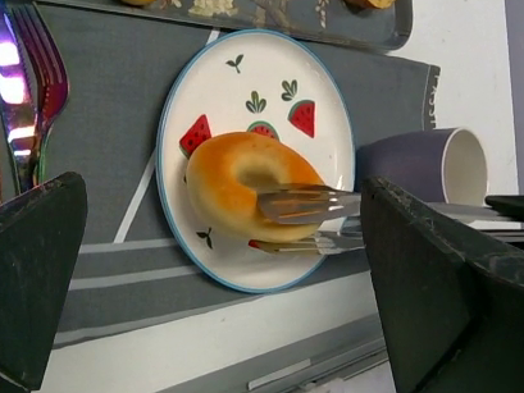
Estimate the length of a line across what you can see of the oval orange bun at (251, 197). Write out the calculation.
Real span ≈ 7.1 cm
Edge pixels: (248, 238), (258, 135)
Span in the image = √((258 - 248)² + (238 - 135)²) = 103 px
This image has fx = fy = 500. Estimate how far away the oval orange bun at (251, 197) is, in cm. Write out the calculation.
Depth = focal length × real span / span in the image = 500 × 7.1 / 103 = 34.5 cm
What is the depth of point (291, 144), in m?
0.431
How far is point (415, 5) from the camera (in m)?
0.588
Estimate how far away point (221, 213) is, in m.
0.334
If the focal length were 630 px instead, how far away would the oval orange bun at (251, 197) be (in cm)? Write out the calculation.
Depth = focal length × real span / span in the image = 630 × 7.1 / 103 = 43.4 cm
